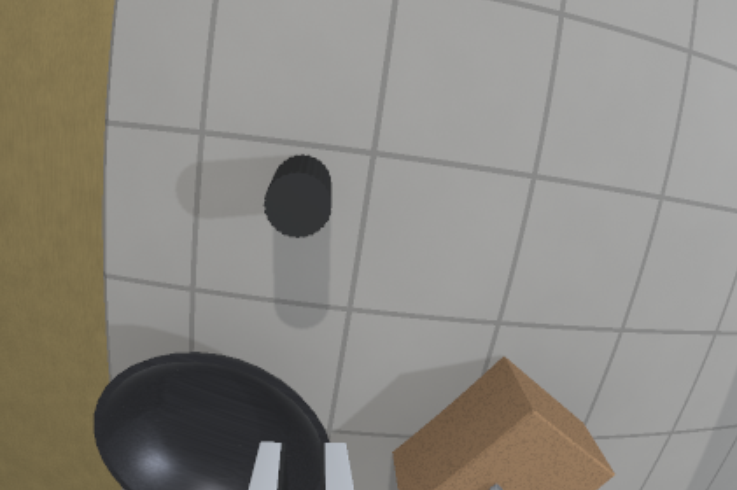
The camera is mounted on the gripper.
<question>Horizontal alignment with the bowl at (203,436) requires moving which way, left or right?
Options: left | right</question>
<answer>left</answer>
<question>Horizontal alignment with the box at (505,455) requires moving which way, left or right?
Options: left | right</question>
<answer>right</answer>
<question>Horizontal alignment with the spot at pixel (508,399) requires moving which way, left or right?
Options: right | left</question>
<answer>right</answer>
<question>Horizontal alignment with the spot at pixel (508,30) requires moving which way, left or right?
Options: right | left</question>
<answer>right</answer>
<question>How far must the fingertips go to be at the cap at (300,196)?
Options: 12.0 cm | 7.6 cm</question>
<answer>7.6 cm</answer>
